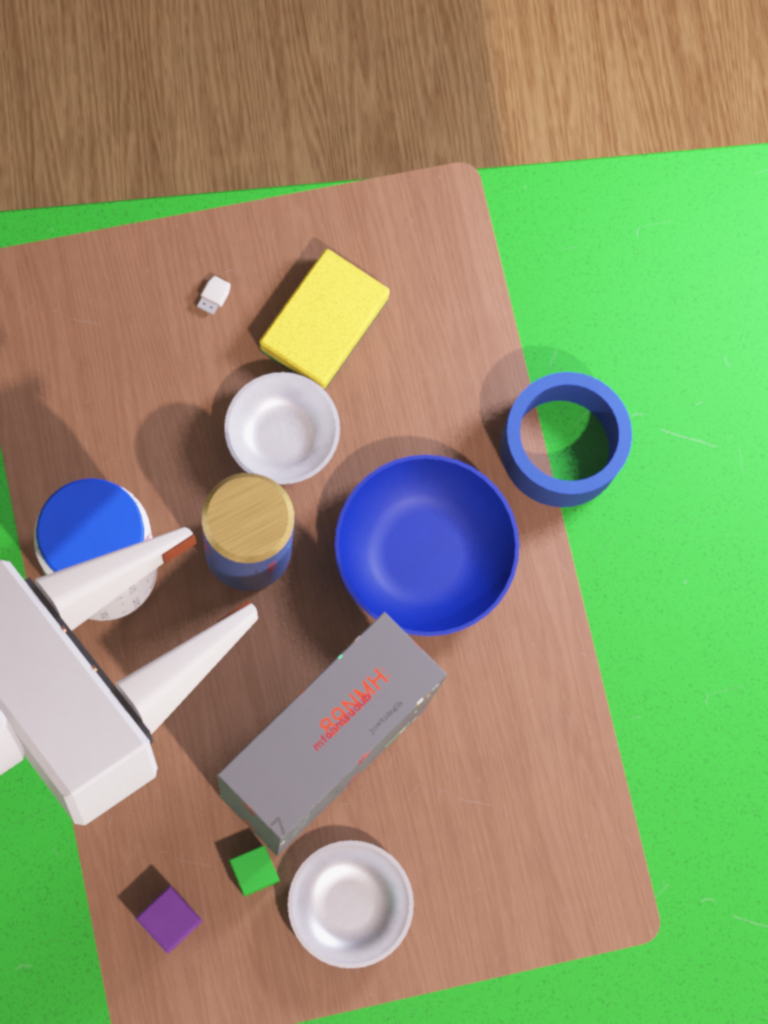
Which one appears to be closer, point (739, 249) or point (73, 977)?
point (73, 977)

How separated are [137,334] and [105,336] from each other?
0.082ft

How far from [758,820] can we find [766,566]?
197 millimetres

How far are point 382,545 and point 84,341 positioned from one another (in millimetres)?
283

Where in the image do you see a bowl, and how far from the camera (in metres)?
(427, 544), 1.667 metres

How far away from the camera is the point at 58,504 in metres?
1.514

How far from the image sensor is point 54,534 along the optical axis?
4.951 feet

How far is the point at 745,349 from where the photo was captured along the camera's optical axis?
1720 mm

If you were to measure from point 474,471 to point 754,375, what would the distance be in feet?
0.809

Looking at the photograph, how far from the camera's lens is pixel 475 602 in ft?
5.399

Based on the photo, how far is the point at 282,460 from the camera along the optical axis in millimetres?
1674

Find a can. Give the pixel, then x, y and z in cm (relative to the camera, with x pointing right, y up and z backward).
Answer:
[248,531], at (-9.6, -1.4, -154.0)

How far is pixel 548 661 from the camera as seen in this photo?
165.8 centimetres

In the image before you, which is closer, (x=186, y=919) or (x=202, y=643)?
(x=202, y=643)

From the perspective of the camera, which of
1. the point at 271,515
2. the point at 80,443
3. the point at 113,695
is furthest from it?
the point at 80,443

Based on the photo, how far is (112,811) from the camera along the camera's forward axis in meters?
1.614

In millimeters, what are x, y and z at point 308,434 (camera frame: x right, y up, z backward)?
(-59, 60, -1680)

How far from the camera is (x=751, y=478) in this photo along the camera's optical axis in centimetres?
169.8

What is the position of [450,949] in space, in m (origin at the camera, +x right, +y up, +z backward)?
(0.049, -0.325, -1.607)
